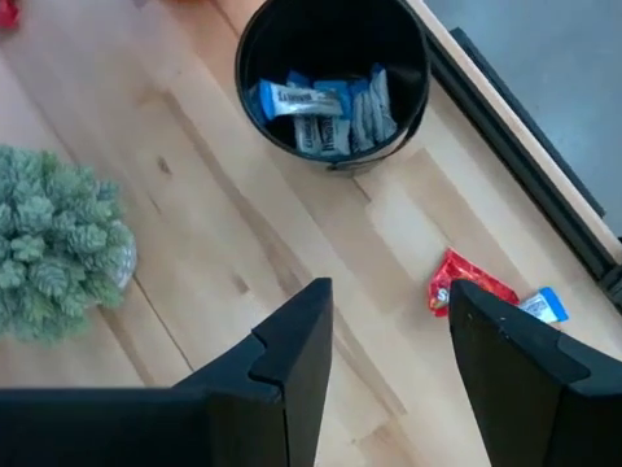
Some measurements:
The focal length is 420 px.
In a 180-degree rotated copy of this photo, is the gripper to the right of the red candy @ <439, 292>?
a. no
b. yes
b. yes
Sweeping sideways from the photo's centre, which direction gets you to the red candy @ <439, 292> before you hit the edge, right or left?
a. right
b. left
a. right
